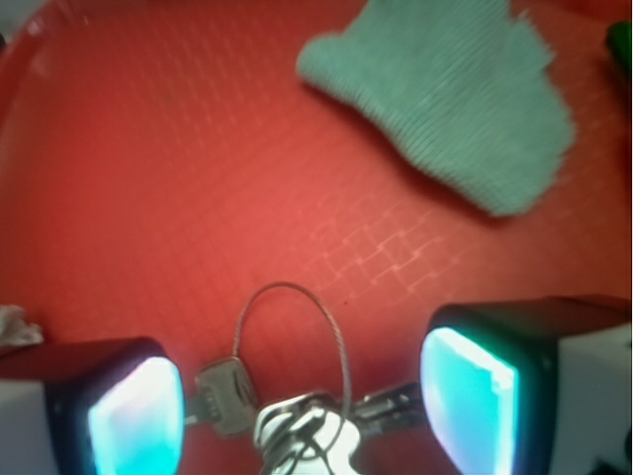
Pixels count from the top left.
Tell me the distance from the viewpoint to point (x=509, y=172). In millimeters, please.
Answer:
approximately 90 mm
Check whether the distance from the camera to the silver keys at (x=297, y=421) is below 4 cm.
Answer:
nope
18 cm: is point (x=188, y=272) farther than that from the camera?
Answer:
nope
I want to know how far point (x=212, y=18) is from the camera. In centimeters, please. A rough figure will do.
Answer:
approximately 15 cm
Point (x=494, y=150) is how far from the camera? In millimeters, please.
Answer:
approximately 92 mm
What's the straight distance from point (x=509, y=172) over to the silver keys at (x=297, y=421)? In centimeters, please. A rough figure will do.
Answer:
approximately 9 cm
